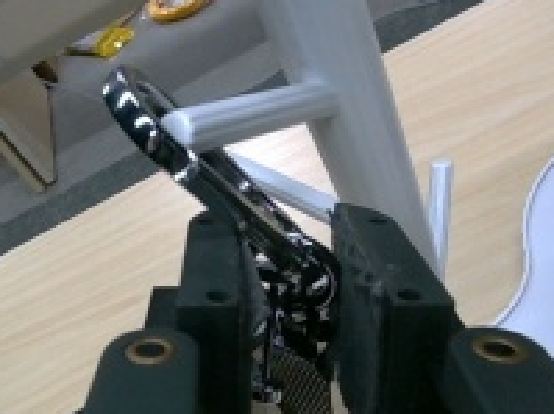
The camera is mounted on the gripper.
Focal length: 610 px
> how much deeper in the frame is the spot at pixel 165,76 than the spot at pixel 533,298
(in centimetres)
159.6
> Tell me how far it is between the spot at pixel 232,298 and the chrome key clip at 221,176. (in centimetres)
2.1
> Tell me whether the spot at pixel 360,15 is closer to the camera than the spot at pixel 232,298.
No.
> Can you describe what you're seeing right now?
My black gripper jaws are holding a shiny metal clip by a peg on a grey post, with a light wooden surface behind and a few yellow and orange items in the background.
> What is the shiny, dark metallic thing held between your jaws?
It looks like a chrome clip, like the kind used for keys.
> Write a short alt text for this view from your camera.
Gripper holding a chrome clip at a rack's peg
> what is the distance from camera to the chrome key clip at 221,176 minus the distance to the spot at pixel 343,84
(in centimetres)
-3.3
